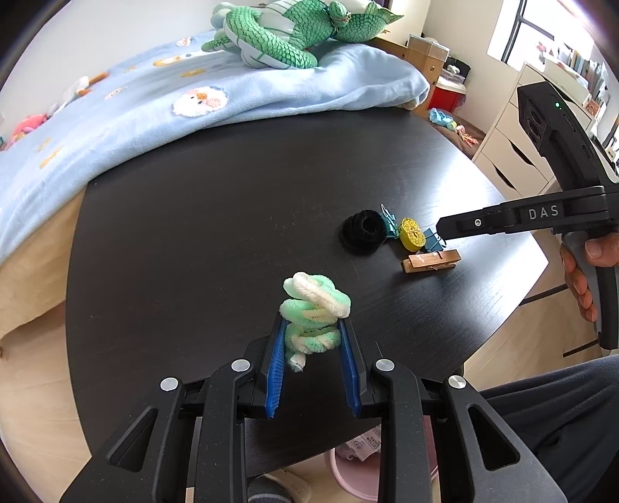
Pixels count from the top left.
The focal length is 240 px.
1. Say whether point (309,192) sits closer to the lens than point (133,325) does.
No
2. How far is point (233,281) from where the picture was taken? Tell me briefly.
177 millimeters from the camera.
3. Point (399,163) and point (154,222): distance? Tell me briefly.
That's roughly 292 millimeters.
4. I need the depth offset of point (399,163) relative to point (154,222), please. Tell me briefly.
Point (399,163) is 75 millimeters farther back.
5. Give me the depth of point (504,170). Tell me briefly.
Point (504,170) sits about 703 millimeters away.
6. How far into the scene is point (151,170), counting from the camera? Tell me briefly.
Maybe 237 millimeters.
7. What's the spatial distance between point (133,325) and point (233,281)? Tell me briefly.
The distance is about 96 millimeters.
